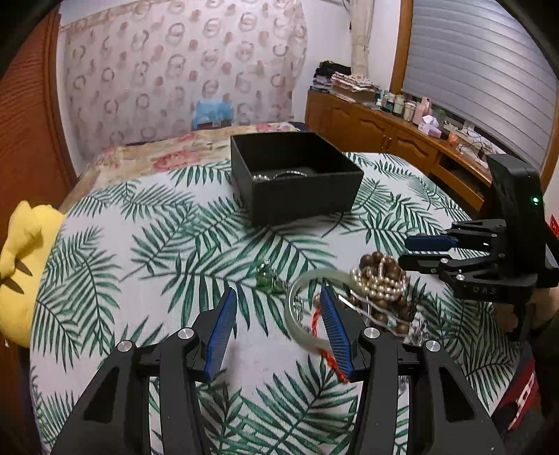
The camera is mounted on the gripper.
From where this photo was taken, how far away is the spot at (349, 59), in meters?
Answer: 1.565 m.
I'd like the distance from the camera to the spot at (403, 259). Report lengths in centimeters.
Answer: 18.1 cm.
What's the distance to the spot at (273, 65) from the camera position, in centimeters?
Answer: 152.3 cm.
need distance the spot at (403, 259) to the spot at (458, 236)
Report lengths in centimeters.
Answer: 8.1 cm.
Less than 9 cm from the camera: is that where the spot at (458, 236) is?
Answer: No.
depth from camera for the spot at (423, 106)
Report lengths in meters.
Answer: 1.029 m.
